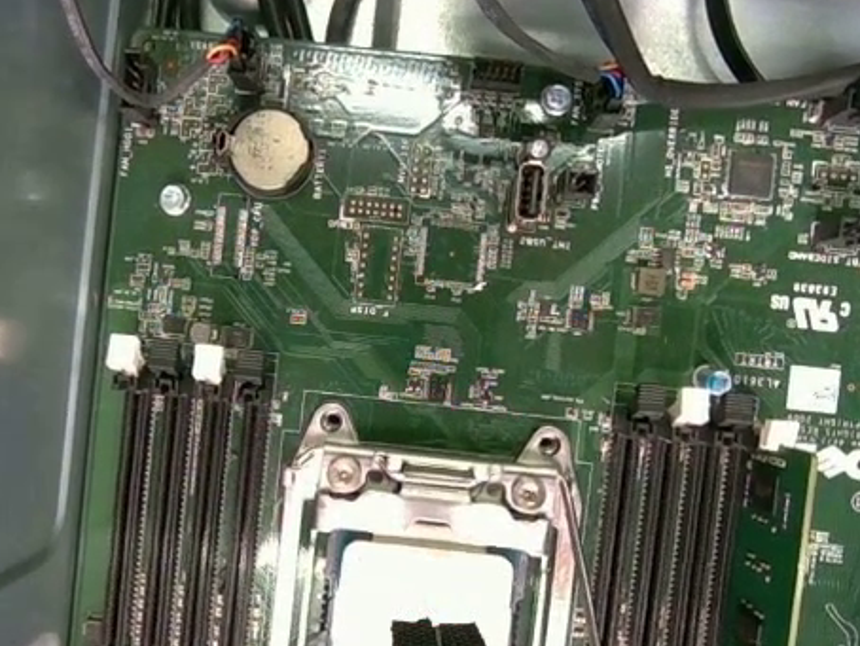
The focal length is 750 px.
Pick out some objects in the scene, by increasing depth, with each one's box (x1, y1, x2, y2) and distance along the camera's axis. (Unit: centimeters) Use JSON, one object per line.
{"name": "silver screw", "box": [511, 476, 546, 511], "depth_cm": 18.7}
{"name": "silver screw", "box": [326, 457, 362, 491], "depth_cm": 18.8}
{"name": "silver screw", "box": [540, 83, 574, 117], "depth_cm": 19.0}
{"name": "black square chip", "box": [727, 152, 777, 199], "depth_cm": 19.1}
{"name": "silver screw", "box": [159, 184, 191, 216], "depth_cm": 19.2}

